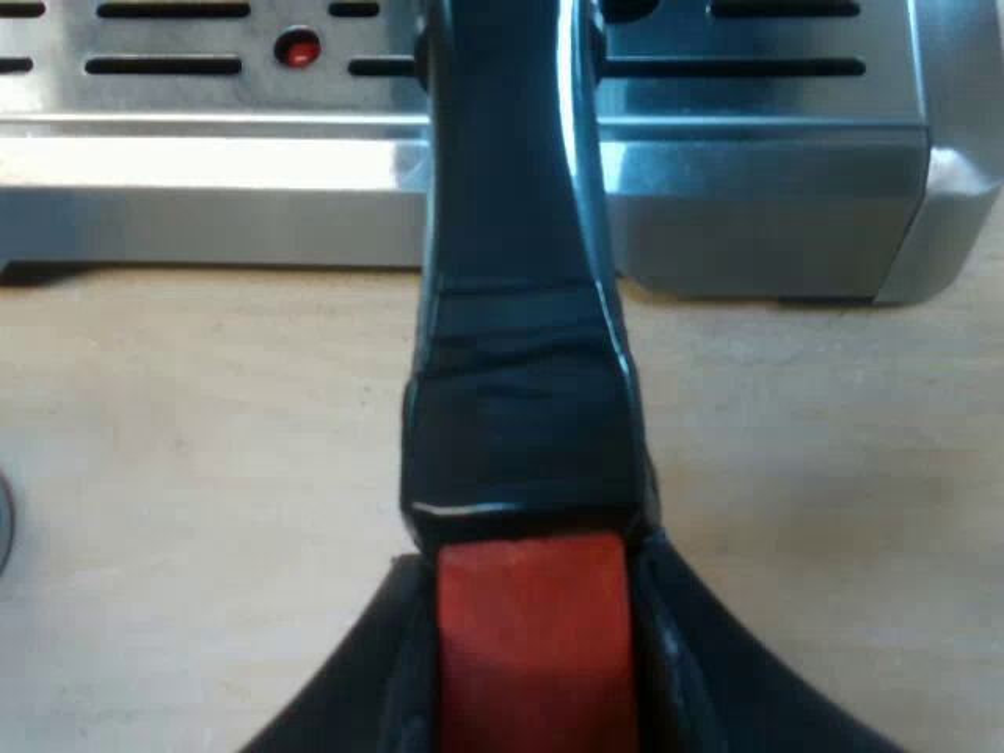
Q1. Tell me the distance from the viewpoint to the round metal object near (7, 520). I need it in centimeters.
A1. 24.6 centimeters

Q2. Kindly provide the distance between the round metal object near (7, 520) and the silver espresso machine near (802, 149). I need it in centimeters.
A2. 21.3 centimeters

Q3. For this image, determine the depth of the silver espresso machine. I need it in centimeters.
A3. 21.1 centimeters

